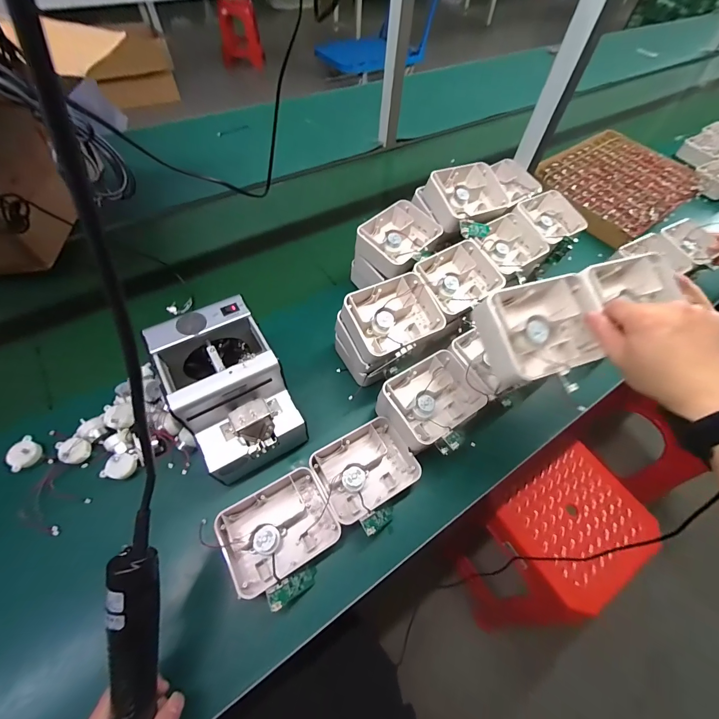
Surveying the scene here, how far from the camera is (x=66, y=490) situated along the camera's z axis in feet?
1.376

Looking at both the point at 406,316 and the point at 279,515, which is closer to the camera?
the point at 279,515

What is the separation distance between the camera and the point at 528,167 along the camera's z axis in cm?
65.7

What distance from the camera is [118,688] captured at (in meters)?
0.281

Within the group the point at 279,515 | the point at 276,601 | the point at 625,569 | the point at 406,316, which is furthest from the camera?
the point at 625,569

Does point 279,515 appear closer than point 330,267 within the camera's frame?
Yes

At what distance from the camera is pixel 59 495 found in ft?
1.363

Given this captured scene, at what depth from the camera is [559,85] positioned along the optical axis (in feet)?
1.820

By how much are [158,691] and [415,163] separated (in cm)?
122.1

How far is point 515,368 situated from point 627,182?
859mm

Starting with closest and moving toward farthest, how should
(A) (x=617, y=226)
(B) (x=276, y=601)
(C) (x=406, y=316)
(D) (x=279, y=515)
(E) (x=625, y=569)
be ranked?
1. (B) (x=276, y=601)
2. (D) (x=279, y=515)
3. (C) (x=406, y=316)
4. (E) (x=625, y=569)
5. (A) (x=617, y=226)

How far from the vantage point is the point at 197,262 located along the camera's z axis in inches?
25.44

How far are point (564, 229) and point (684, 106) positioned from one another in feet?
6.439

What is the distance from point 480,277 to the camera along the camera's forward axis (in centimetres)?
55.0

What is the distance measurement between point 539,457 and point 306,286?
2.093 feet

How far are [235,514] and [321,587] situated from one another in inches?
5.50

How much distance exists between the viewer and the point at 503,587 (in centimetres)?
82.4

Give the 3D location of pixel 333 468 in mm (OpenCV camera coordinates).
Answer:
(-37, 154, 467)

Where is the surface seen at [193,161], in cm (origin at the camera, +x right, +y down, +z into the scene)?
(-43.9, -52.2, 87.5)

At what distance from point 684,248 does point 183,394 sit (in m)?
0.916

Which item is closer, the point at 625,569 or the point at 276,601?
the point at 276,601

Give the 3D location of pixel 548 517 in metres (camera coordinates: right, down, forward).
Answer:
(0.395, 0.330, 0.691)

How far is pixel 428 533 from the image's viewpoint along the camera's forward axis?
17.59 inches
